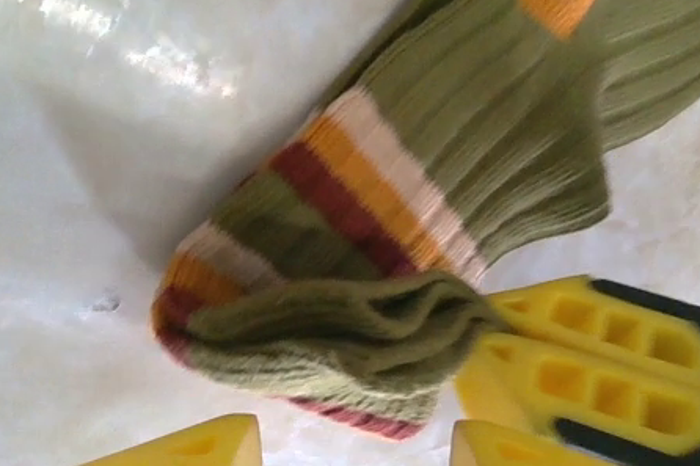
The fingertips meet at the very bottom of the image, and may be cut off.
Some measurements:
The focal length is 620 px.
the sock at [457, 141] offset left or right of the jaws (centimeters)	right 3
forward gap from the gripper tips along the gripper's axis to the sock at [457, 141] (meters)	0.09
